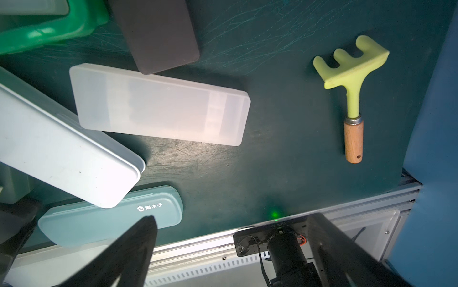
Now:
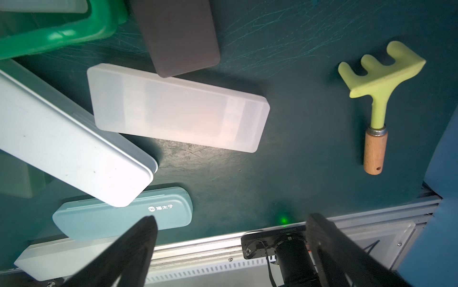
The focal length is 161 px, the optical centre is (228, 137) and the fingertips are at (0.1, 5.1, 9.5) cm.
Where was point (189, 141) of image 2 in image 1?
[175, 137]
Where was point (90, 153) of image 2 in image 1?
[75, 153]
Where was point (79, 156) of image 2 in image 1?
[64, 157]
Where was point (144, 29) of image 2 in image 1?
[124, 28]
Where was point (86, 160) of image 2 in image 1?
[71, 160]
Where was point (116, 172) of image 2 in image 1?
[102, 171]
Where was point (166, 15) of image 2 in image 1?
[145, 14]
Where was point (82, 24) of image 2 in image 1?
[60, 22]
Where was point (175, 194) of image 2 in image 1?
[164, 192]
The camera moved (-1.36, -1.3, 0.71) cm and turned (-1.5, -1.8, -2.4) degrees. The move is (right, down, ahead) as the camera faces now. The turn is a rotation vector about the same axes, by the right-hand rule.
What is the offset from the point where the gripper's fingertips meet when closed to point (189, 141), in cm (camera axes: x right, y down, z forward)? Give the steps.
Same point in image 1: (175, 137)
Lens distortion: small
Without the rotation = (175, 137) rotated by (1.5, 1.8, 2.4) degrees = (181, 131)
Parallax in y = 131 - 141 = -10 px
Pixels from centre = 131 - 137 = -6 px
Depth = (focal length * move down - pixels from centre * move ahead) / parallax = (161 * (-1.3) - (-6) * 0.71) / (-10) = (-209.3 - (-4.26)) / (-10) = -205.04 / (-10) = 20.5 cm
Right of the camera = (x - centre x) * depth / focal length = (189 - 228) * 20.5 / 161 = -5.0 cm
Down from the camera = (y - centre y) * depth / focal length = (141 - 137) * 20.5 / 161 = 0.5 cm
From the fingertips = (right, down, depth) - fingertips = (-5.0, 0.5, 20.5) - (0.1, 5.1, 9.5) = (-5.1, -4.6, 11.0) cm
If I closed now, would that point be between the fingertips? no
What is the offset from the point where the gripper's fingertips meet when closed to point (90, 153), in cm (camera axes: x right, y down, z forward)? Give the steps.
Same point in image 1: (75, 153)
Lens distortion: small
Without the rotation = (75, 153) rotated by (1.5, 1.8, 2.4) degrees = (84, 142)
Parallax in y = 142 - 153 = -11 px
Pixels from centre = 142 - 137 = 5 px
Depth = (focal length * move down - pixels from centre * move ahead) / parallax = (161 * (-1.3) - 5 * 0.71) / (-11) = (-209.3 - 3.55) / (-11) = -212.85 / (-11) = 19.3 cm
Right of the camera: about -16.7 cm
Down from the camera: about 1.9 cm
From the fingertips = (right, down, depth) - fingertips = (-16.7, 1.9, 19.3) - (0.1, 5.1, 9.5) = (-16.8, -3.2, 9.8) cm
If I closed now, would that point be between the fingertips? no
